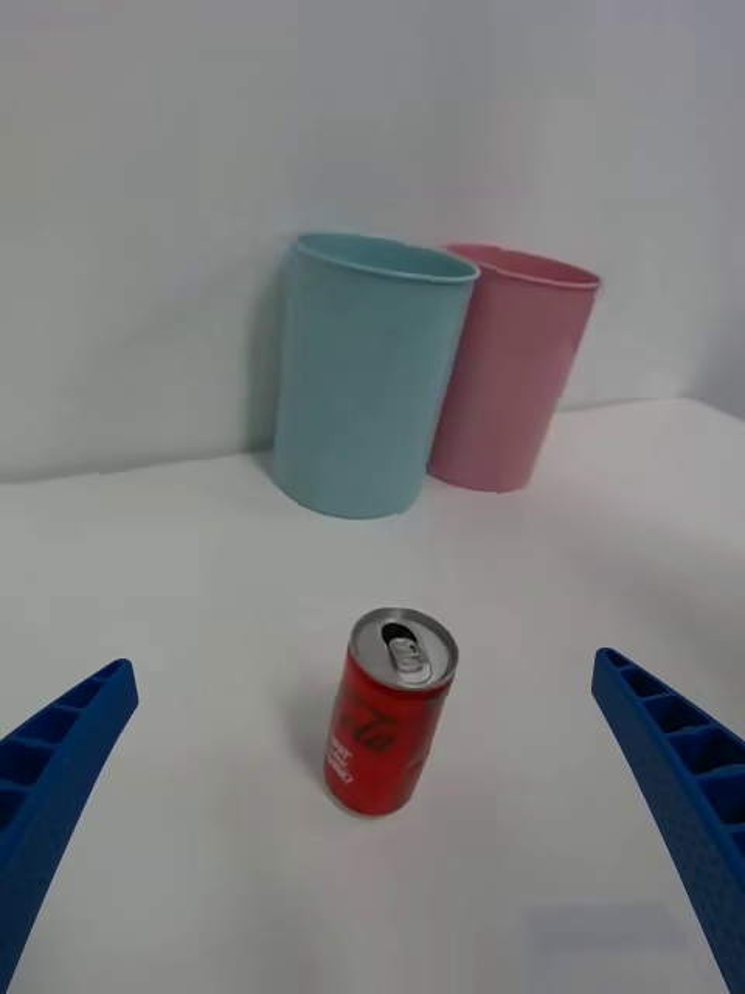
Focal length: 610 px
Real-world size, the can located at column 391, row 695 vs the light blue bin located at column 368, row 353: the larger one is the light blue bin.
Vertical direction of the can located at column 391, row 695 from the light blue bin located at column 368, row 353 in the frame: down
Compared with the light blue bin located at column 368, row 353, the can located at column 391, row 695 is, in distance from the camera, closer.
